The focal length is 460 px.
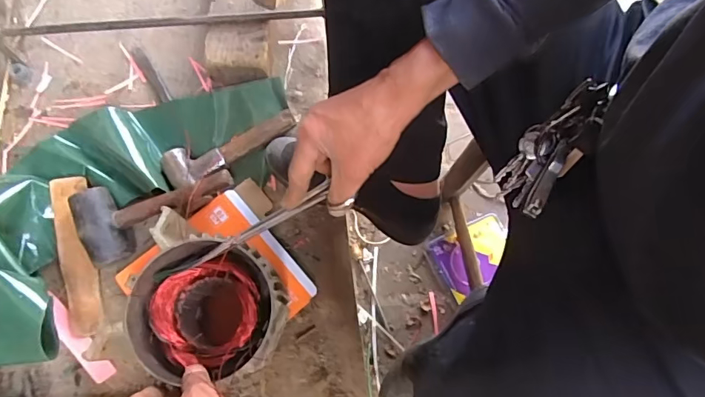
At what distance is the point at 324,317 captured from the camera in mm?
663

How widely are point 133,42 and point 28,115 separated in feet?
0.657

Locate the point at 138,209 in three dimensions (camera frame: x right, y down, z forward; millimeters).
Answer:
(-292, 15, 626)

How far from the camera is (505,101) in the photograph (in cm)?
46.6

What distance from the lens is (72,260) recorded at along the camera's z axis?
0.635m

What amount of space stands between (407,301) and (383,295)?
1.73 inches

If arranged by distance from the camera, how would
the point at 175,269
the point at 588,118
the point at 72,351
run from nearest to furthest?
the point at 588,118 → the point at 175,269 → the point at 72,351

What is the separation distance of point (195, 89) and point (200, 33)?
0.310 ft

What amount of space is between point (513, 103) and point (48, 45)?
75.6 cm

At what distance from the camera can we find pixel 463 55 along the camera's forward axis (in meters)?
0.367

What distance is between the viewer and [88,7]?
2.566ft

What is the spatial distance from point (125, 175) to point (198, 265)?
0.841 feet

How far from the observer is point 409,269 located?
85.0cm

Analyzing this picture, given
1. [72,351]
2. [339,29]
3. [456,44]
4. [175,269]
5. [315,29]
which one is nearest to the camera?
[456,44]

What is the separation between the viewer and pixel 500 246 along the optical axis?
86.4 centimetres

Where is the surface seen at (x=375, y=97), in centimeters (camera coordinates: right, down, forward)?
(1.9, -8.3, 37.8)

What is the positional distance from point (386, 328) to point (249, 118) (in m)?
0.427

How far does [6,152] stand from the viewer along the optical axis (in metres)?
0.705

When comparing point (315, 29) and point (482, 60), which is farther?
point (315, 29)

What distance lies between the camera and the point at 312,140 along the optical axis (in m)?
0.397

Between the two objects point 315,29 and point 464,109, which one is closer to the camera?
point 464,109

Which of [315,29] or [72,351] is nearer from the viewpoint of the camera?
[72,351]

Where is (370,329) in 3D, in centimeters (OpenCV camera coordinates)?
(3.2, 23.2, 81.1)
